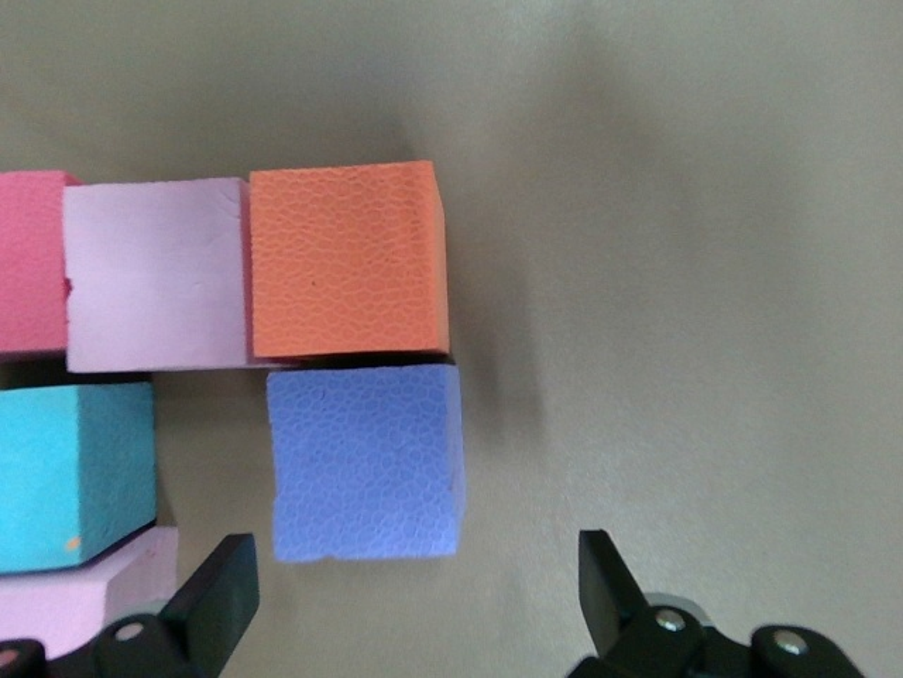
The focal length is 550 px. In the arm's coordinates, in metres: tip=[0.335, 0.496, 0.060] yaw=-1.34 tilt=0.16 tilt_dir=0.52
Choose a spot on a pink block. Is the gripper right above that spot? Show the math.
Pink block: at (33, 283)
Going straight down, the gripper lands at: (419, 540)
Offset right in the image ≈ -0.123 m
Offset up in the image ≈ 0.079 m
Image right, in the arm's axes = (cos(yaw), sin(yaw)) = (cos(-1.34), sin(-1.34)) = (0.229, -0.973)
Image up, in the arm's axes = (-sin(yaw), cos(yaw)) = (0.973, 0.229)
Move = offset right × image right + offset up × image up = -0.123 × (0.229, -0.973) + 0.079 × (0.973, 0.229) = (0.049, 0.138) m
Goal = tip + move = (0.335, 0.496) + (0.049, 0.138) = (0.384, 0.634) m
Length of the move = √(0.049² + 0.138²) = 0.146 m
Lined up (within 0.02 m)? 0.146 ≥ 0.02, so no
